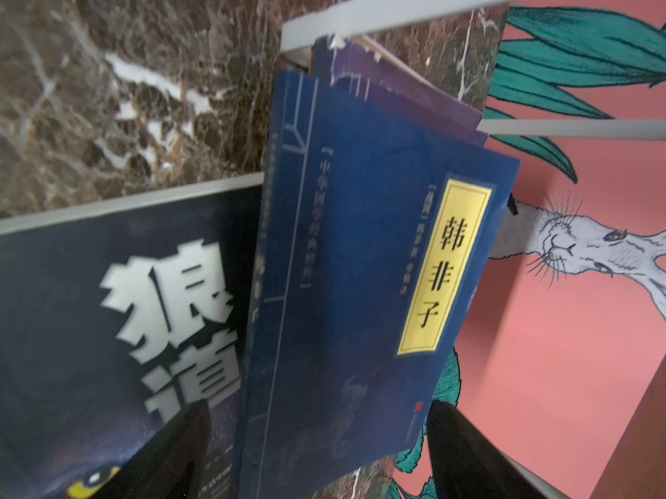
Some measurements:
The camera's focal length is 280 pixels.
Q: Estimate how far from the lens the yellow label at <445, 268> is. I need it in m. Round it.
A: The camera sees the yellow label at <445, 268> at a depth of 0.16 meters.
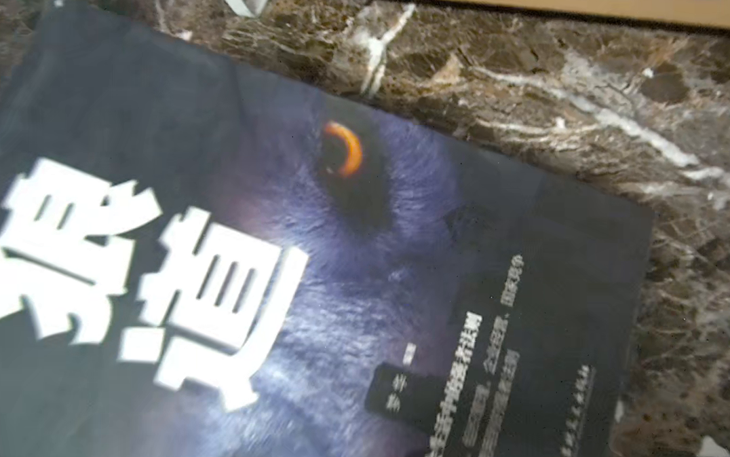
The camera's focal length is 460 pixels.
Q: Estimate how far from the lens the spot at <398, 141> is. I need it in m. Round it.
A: The camera sees the spot at <398, 141> at a depth of 0.16 meters.
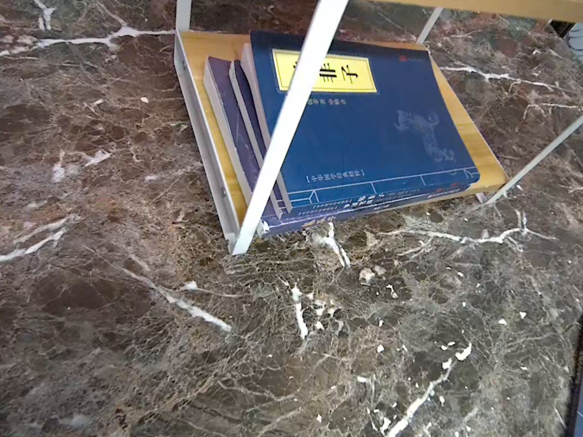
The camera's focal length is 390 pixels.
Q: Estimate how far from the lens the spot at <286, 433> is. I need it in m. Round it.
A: The camera sees the spot at <286, 433> at a depth of 0.25 meters.
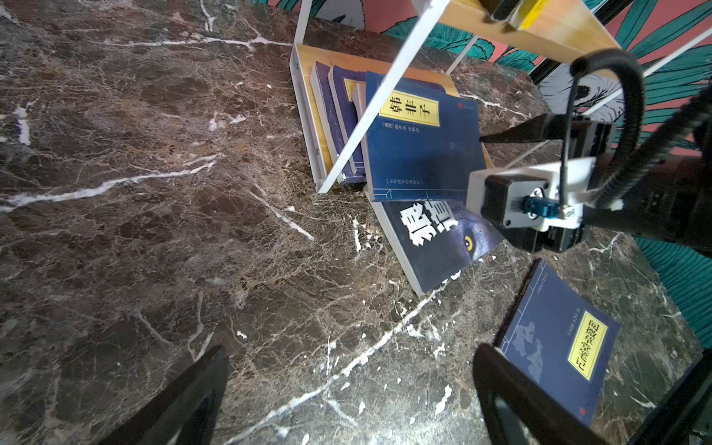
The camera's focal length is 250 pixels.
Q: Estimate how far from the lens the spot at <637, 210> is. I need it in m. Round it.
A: The camera sees the spot at <637, 210> at a depth of 0.18 meters.
